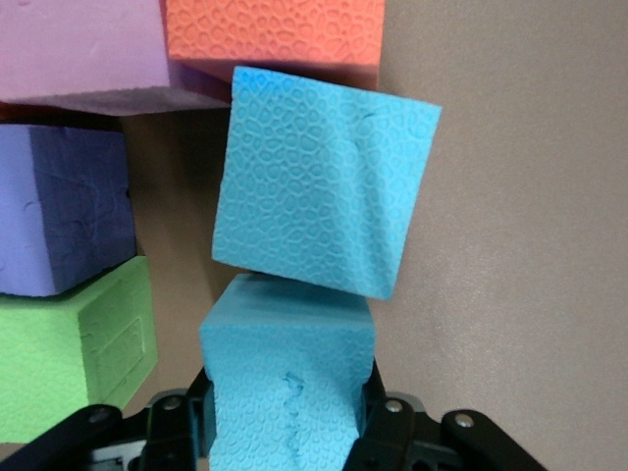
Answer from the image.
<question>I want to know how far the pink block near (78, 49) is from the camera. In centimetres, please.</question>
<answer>11.1 centimetres</answer>
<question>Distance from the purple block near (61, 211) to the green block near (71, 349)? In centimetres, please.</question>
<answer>5.2 centimetres</answer>
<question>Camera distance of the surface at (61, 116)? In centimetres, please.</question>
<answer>15.3 centimetres</answer>
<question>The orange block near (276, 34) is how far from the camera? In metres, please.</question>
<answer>0.103 metres</answer>
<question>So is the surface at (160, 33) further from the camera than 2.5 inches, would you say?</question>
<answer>yep</answer>
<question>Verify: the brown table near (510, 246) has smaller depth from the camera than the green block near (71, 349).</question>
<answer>nope</answer>
